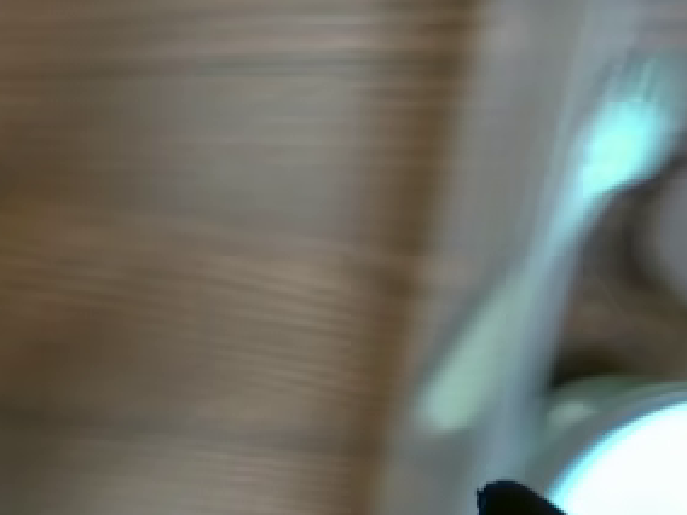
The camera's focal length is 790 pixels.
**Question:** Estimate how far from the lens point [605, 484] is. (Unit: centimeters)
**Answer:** 31.6 centimeters

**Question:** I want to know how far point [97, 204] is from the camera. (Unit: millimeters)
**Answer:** 269 millimeters

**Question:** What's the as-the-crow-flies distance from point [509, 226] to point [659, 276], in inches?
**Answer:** 2.5 inches

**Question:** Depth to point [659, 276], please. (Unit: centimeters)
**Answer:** 32.6 centimeters

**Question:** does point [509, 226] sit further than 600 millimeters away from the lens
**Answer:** nope

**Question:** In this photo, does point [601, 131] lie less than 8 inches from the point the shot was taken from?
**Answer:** nope

